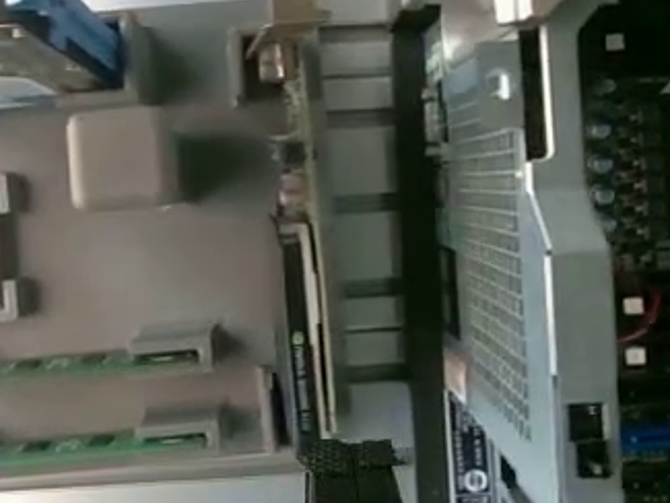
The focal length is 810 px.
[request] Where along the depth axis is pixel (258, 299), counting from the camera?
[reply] It's 37.1 centimetres away.
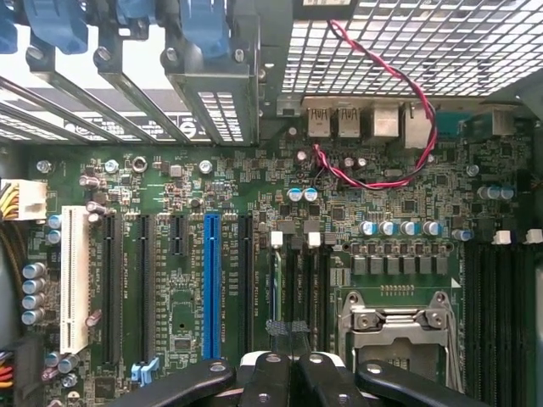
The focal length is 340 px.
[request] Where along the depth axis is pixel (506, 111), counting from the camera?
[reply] It's 19.5 centimetres away.
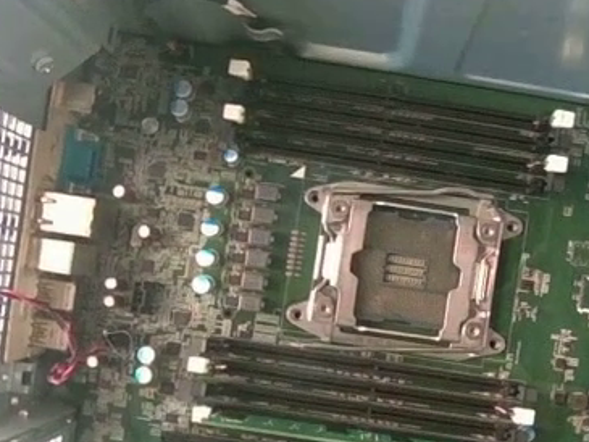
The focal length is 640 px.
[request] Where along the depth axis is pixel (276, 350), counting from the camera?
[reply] It's 29.9 centimetres away.
